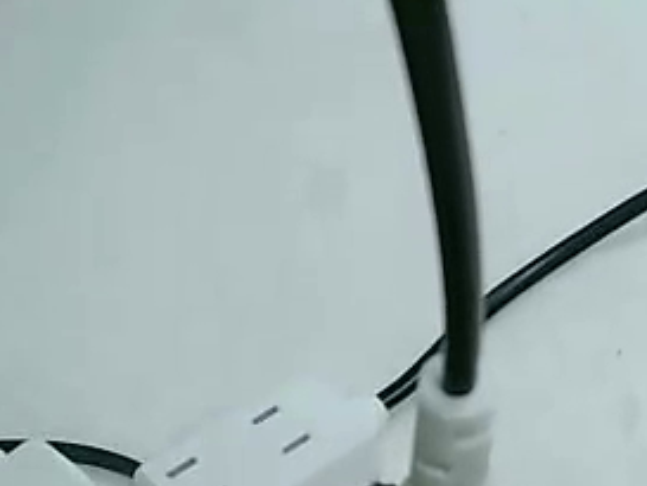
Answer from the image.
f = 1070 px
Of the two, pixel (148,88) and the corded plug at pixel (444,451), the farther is pixel (148,88).
